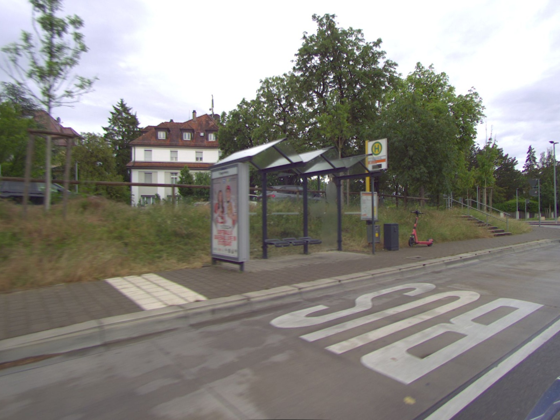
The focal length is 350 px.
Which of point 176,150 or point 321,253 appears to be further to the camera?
point 176,150

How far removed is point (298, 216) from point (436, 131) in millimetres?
8058

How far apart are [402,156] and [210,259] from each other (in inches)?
421

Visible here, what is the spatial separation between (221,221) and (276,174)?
1891 cm

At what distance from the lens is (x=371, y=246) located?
10.9 metres

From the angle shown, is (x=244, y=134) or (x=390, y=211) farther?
(x=244, y=134)

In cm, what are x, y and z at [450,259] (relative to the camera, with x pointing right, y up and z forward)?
(452, -126, 912)

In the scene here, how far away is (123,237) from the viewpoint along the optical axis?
8634mm

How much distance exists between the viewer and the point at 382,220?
13.5m

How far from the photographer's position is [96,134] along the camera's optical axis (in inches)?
1677

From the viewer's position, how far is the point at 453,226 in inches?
596

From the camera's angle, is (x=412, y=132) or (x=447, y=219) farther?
(x=447, y=219)

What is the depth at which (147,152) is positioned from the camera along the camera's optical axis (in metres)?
50.2

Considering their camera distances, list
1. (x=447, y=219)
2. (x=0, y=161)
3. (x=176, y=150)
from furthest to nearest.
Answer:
(x=176, y=150) → (x=0, y=161) → (x=447, y=219)

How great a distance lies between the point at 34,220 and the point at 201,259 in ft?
12.4

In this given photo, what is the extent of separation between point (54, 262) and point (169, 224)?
2.96 meters

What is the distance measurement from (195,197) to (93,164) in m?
36.0

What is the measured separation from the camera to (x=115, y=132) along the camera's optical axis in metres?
57.0

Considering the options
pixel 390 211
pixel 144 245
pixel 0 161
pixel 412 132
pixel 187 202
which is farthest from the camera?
pixel 0 161

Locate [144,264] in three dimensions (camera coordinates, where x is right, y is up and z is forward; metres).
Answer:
(-2.99, -1.15, 7.79)

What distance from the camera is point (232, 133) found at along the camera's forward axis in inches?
1253

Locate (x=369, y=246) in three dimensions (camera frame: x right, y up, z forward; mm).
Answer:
(2884, -1115, 11084)

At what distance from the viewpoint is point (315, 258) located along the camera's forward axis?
9.04 metres
